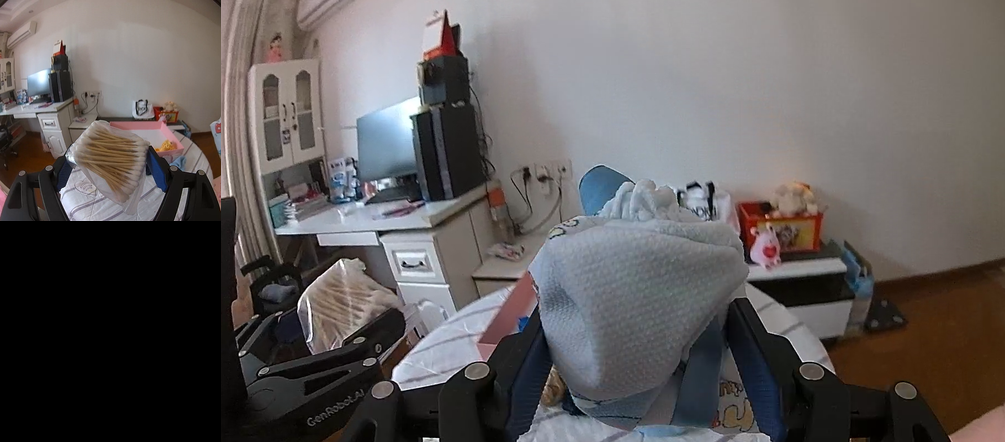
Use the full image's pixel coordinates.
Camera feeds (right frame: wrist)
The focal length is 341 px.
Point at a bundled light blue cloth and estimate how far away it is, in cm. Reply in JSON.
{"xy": [640, 299], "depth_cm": 8.9}
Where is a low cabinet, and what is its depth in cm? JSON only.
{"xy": [801, 283], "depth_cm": 121.3}
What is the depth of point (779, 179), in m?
1.44
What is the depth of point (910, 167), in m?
1.34
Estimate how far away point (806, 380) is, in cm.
6.8
